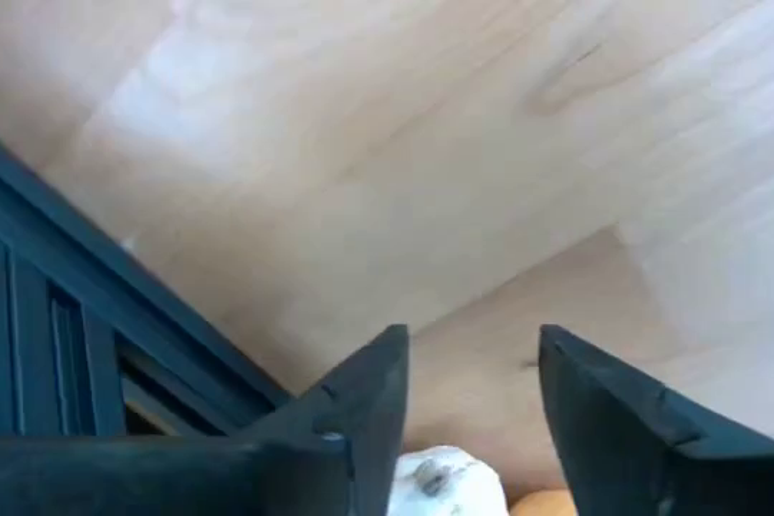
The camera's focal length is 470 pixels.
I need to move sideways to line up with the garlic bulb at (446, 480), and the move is 2 millimeters left.
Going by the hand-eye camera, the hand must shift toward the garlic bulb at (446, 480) down.
